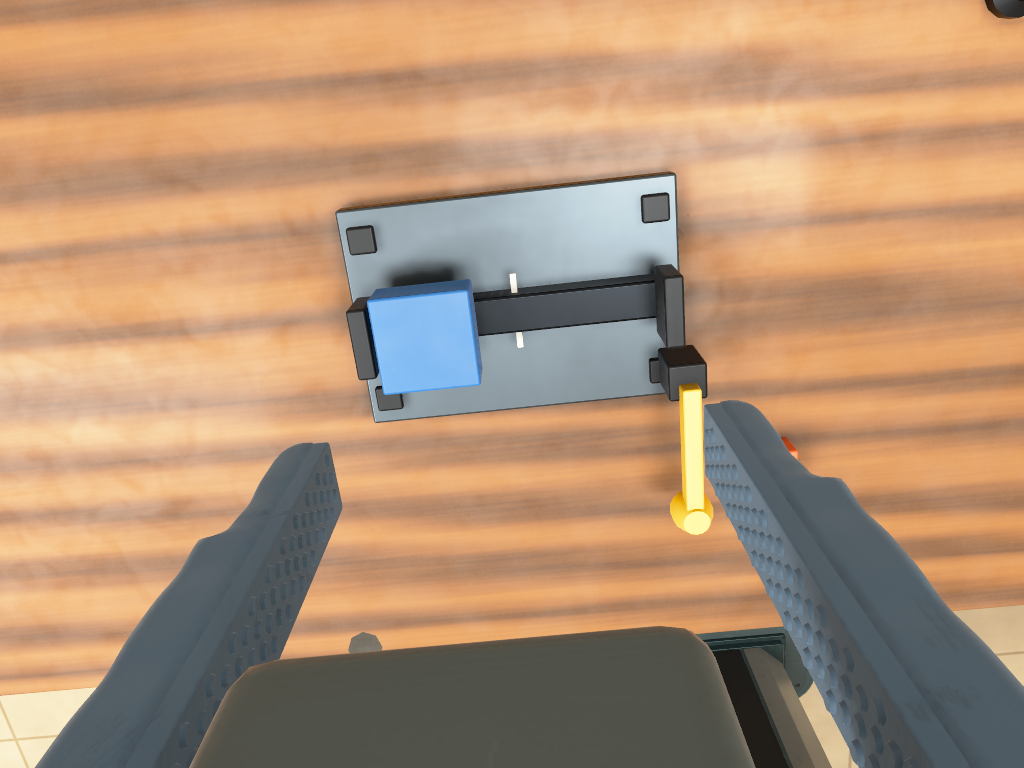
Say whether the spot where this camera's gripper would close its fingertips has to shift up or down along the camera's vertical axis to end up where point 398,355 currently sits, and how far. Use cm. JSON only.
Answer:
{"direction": "up", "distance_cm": 3.3}

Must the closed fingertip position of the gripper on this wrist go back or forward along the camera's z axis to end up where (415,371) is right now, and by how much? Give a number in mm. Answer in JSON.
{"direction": "forward", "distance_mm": 288}

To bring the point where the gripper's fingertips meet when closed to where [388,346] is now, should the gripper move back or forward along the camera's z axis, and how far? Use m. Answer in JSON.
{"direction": "forward", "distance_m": 0.283}

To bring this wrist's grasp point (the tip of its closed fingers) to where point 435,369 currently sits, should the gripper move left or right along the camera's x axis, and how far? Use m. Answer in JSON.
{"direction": "left", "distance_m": 0.047}

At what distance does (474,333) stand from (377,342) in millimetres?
58

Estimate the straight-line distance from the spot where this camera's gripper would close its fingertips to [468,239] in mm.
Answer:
347

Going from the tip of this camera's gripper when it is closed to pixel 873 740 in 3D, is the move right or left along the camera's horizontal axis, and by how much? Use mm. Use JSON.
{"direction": "right", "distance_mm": 40}

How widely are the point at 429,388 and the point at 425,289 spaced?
59mm

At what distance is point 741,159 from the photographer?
493 mm

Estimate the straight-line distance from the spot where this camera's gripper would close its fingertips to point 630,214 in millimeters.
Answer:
354

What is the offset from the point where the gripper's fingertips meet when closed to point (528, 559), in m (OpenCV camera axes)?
(0.012, 0.122, 0.430)

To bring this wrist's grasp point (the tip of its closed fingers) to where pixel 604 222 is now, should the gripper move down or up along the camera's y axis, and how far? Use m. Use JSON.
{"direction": "up", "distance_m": 0.120}

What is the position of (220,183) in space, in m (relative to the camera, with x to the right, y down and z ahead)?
(-0.191, -0.131, 0.498)

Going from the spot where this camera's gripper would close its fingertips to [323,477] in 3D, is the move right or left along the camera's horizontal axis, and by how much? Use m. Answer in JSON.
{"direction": "left", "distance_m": 0.041}

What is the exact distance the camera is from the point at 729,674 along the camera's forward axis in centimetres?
127.3

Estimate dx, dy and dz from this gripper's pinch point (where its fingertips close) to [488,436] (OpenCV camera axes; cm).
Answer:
(-1.9, 2.3, 39.3)

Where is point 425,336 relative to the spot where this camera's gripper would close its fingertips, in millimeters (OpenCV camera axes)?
(-52, -44, 281)

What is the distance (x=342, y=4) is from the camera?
46.1 centimetres

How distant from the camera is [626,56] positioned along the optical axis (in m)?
0.471

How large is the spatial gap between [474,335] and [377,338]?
0.057 m
